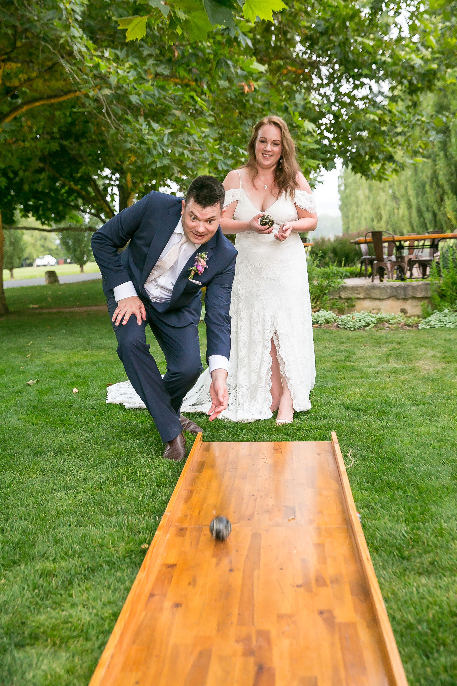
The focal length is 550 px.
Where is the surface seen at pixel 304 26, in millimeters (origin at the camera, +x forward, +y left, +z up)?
(10570, -1460, 6043)

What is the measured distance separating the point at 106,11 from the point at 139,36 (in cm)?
803

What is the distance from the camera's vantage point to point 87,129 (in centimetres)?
1355

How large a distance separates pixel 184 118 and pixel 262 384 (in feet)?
17.5

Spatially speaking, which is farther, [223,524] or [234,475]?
[234,475]

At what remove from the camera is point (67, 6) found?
22.7 ft

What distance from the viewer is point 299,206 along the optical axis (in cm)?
457

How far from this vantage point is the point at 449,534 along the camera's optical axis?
259 centimetres

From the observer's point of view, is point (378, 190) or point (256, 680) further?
point (378, 190)

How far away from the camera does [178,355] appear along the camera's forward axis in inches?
149

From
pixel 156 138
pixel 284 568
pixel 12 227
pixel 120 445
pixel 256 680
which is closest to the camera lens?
pixel 256 680

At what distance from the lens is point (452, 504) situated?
9.48ft

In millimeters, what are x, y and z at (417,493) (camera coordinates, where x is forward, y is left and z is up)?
(3035, -1039, -825)

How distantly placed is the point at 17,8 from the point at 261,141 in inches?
234

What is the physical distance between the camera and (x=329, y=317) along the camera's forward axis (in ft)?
31.0

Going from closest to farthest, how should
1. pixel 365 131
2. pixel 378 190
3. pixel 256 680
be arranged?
pixel 256 680
pixel 365 131
pixel 378 190

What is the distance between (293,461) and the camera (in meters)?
3.39

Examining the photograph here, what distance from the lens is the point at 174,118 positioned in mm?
8391

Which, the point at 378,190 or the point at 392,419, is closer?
the point at 392,419

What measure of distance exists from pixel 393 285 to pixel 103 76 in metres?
5.64

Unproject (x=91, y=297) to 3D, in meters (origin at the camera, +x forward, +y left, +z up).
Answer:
(18.23, 4.53, 1.51)

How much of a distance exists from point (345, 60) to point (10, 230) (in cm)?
2992

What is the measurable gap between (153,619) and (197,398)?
10.1 feet
